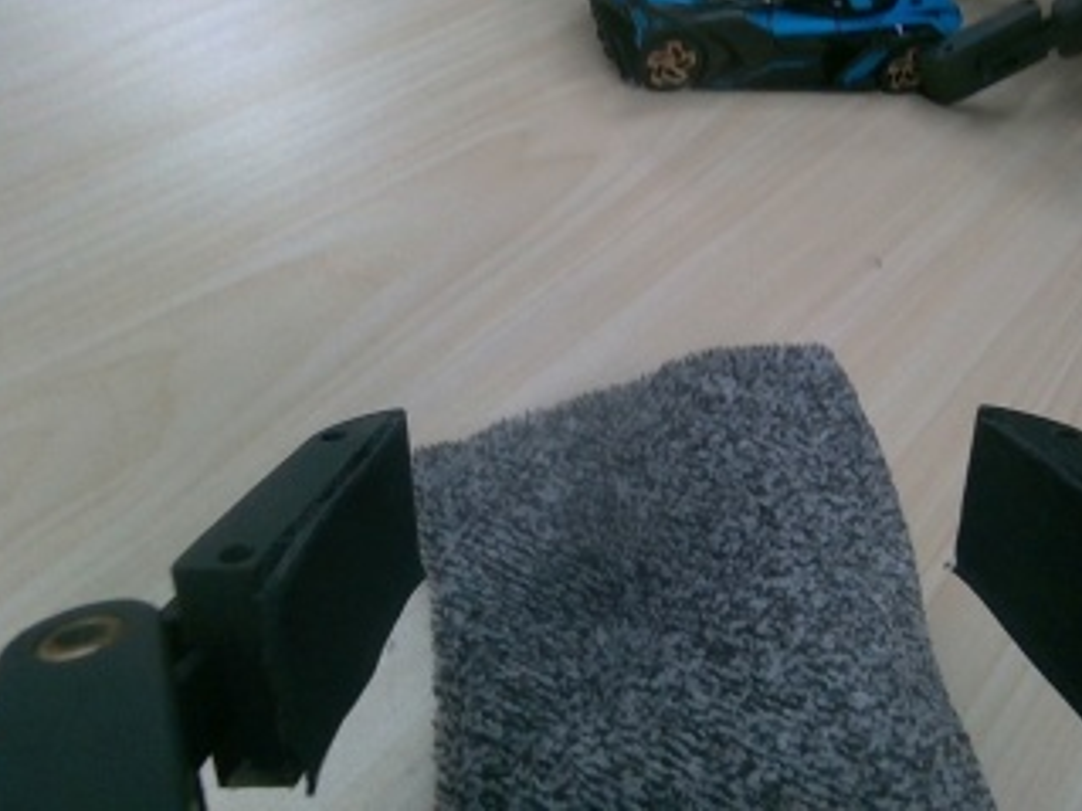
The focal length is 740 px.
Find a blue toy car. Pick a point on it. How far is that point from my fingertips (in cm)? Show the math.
Where the fingertips would meet: at (680, 453), depth ≈ 11.4 cm
Blue toy car: at (815, 42), depth ≈ 25.1 cm
Ahead = object depth - fingertip depth = 25.1 - 11.4 = 13.7 cm
Right of the fingertips ≈ 5.8 cm
Down from the fingertips ≈ -13.1 cm
Total distance = √(ahead² + right² + down²) = √(13.7² + 5.8² + (-13.1)²) = 19.8 cm
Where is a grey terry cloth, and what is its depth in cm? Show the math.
Position in the image: (690, 666)
Edge pixels: (435, 608), (912, 574)
Span in pixels = √((912 - 435)² + (608 - 574)²) = 478 px
Actual span ≈ 9.2 cm
Depth = focal length × actual span / span in pixels = 740 × 9.2 / 478 = 14.2 cm
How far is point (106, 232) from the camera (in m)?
0.196
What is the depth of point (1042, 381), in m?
0.215
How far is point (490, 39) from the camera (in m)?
0.259
